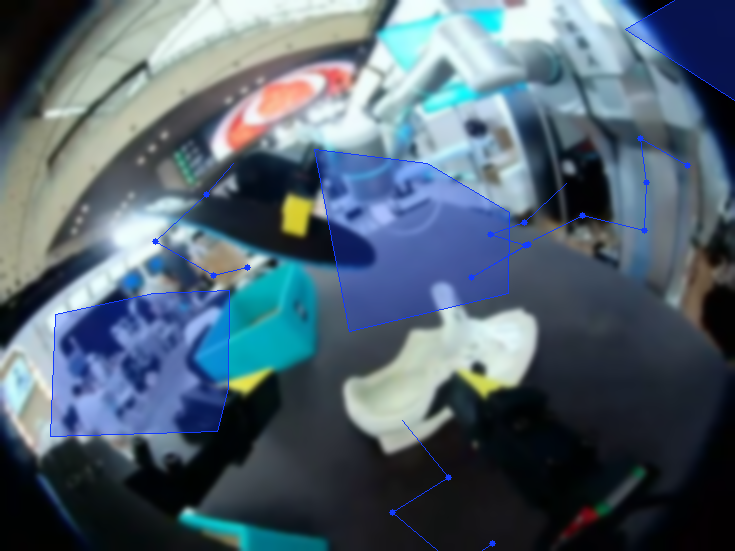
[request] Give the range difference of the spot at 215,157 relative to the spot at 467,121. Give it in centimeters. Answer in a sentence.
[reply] Compared with the spot at 467,121, the spot at 215,157 is farther from the lens by 226.7 cm.
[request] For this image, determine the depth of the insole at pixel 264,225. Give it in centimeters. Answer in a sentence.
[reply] In camera coordinates, the insole at pixel 264,225 has a depth of 20.0 cm.
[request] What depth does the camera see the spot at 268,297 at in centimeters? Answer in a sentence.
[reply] The spot at 268,297 appears at a camera distance of 84.7 cm.
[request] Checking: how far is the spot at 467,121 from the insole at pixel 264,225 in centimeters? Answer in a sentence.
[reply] The segment joining the spot at 467,121 and the insole at pixel 264,225 has a length of 362.0 cm.
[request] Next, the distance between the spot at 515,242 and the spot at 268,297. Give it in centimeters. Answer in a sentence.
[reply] The segment joining the spot at 515,242 and the spot at 268,297 has a length of 82.1 cm.
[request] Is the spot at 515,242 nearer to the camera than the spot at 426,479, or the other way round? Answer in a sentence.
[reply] Of the spot at 426,479 and the spot at 515,242, nearest the camera position is the spot at 426,479.
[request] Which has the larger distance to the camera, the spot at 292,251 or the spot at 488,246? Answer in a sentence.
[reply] Measured from the camera, the farther of the spot at 292,251 and the spot at 488,246 is the spot at 488,246.
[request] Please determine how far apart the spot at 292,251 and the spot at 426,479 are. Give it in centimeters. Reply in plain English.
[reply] Straight-line distance, the spot at 292,251 to the spot at 426,479: 30.3 cm.
